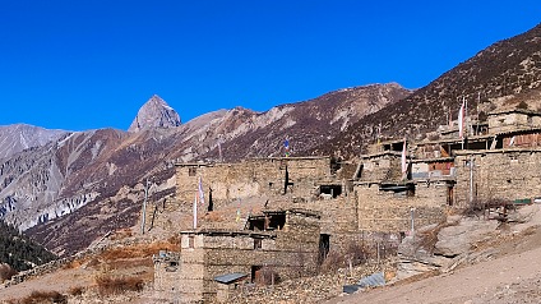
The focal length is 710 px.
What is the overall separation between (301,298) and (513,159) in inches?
482

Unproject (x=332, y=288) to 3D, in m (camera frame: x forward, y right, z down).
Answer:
(19.09, 1.63, 3.64)

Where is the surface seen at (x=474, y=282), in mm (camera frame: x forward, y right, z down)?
(13253, 3668, 2386)

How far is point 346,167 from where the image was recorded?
40406 mm

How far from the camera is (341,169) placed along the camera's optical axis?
1586 inches

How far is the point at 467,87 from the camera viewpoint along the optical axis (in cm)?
7774

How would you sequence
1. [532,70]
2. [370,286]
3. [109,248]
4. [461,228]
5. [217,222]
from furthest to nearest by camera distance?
[532,70], [109,248], [217,222], [461,228], [370,286]

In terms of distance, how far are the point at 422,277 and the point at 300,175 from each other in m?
22.0

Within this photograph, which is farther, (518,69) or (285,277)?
(518,69)

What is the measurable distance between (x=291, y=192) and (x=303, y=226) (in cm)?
1110

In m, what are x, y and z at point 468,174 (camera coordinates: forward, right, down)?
(27.91, 7.50, 0.87)

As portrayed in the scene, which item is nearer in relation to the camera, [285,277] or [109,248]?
[285,277]

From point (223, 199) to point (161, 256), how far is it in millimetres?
14464

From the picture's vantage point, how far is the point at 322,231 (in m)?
29.3

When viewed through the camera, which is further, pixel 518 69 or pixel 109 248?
pixel 518 69

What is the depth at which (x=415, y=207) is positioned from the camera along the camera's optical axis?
27.8m

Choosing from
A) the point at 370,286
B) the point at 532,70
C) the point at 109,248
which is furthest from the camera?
the point at 532,70

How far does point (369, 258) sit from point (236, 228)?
293 inches

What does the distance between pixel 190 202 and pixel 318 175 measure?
755cm

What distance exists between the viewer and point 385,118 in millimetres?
80487

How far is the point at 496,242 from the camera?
19.7 meters

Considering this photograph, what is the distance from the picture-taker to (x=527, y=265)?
1364 cm

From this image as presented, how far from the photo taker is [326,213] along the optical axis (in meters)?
29.8
